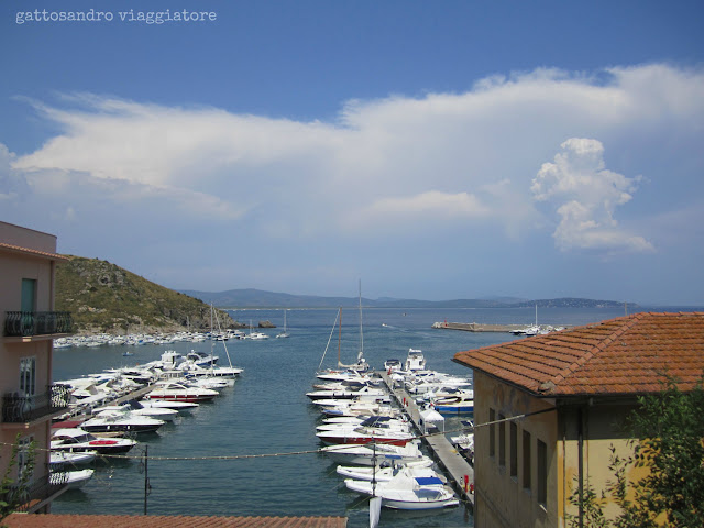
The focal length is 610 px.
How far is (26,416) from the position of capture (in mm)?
19953

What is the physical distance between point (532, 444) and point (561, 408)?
1.69 meters

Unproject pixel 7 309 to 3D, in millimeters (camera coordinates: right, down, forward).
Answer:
(-11194, 1482, 19734)

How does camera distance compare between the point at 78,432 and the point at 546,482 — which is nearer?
the point at 546,482

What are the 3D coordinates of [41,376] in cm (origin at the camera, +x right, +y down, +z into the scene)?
(-1124, 408, 2200)

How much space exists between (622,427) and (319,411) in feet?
143

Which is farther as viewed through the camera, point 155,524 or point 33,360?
point 33,360

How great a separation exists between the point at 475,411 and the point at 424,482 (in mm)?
13758

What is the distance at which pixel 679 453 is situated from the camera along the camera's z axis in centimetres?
729

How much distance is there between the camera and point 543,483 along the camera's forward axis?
10969mm

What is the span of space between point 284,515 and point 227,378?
141 ft

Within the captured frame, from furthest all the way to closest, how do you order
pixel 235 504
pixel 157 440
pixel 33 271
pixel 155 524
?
pixel 157 440
pixel 235 504
pixel 33 271
pixel 155 524

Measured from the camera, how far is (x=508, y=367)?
12586 millimetres

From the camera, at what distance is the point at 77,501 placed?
29.7m

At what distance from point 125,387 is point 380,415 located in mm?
30589

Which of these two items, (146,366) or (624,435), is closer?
(624,435)

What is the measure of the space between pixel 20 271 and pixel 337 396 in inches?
1490

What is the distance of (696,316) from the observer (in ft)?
41.6

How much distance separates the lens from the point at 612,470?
9477 mm

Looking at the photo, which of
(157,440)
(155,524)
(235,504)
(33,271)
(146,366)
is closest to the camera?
(155,524)

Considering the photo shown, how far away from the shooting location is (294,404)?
182 feet

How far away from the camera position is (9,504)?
27.0 feet

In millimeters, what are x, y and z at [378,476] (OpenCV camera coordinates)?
(1320, 10427, 29781)
